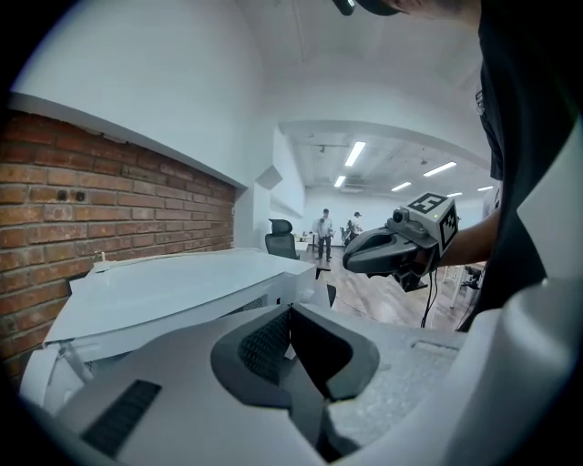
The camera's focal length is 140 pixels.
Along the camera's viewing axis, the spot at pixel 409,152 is 249cm out.
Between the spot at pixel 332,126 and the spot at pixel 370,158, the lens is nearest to the spot at pixel 332,126.
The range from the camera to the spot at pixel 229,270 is 25cm.
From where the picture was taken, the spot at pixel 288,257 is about 139cm away.
